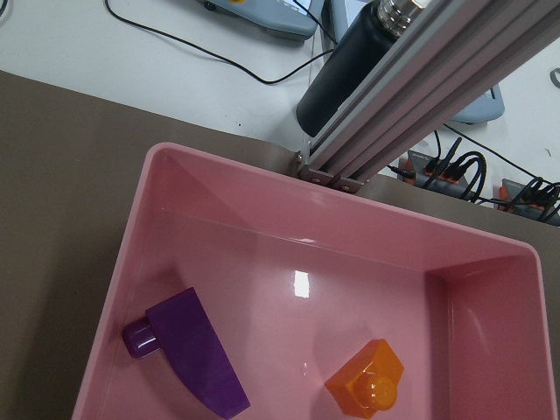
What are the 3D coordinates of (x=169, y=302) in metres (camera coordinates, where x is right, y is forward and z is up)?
(-0.079, 0.292, -0.065)

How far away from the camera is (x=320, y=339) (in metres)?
0.353

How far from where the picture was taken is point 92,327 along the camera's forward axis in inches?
11.89

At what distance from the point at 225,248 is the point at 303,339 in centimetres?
10.3

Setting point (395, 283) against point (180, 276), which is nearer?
point (180, 276)

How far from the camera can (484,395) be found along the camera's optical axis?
1.136 ft

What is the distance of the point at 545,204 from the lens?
0.606 m

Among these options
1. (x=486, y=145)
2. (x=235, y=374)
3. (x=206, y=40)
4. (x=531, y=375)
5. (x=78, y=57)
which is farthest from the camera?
(x=486, y=145)

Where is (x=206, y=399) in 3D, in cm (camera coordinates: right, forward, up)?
(-5.0, 28.1, -13.0)

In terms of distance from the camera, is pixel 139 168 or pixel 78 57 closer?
pixel 139 168

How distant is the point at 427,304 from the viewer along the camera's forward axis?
0.402 metres

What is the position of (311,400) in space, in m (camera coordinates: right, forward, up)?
(0.025, 0.333, -0.155)

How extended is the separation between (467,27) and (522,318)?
0.239 metres

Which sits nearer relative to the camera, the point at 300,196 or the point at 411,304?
the point at 300,196

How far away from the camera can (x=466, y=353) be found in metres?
0.375

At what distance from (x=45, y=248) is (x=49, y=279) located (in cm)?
2.5

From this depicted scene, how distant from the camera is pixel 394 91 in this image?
0.891 ft

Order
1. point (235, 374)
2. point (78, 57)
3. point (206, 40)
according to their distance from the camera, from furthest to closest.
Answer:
point (206, 40)
point (78, 57)
point (235, 374)

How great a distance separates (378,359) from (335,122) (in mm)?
198

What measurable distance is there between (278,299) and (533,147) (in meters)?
0.607

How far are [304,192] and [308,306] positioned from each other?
0.119m

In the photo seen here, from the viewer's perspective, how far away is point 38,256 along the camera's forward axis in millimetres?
305

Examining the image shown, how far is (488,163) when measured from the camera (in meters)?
0.661
